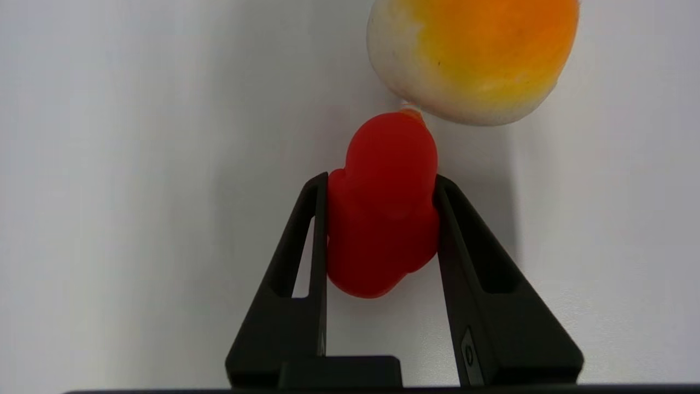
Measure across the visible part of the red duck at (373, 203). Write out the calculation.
Physical size ~ 3.0 cm
Edge pixels: (328, 203), (433, 203)
Size in pixels = 433 - 328 = 105 px
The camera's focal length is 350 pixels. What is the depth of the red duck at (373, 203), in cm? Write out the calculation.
Distance from the camera = focal length * physical size / size in pixels = 350 * 3.0 / 105 = 10.0 cm
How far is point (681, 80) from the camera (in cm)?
12.4
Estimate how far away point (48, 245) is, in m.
0.144
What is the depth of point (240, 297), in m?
0.134
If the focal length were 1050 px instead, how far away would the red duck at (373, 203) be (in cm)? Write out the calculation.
Distance from the camera = focal length * physical size / size in pixels = 1050 * 3.0 / 105 = 30.0 cm
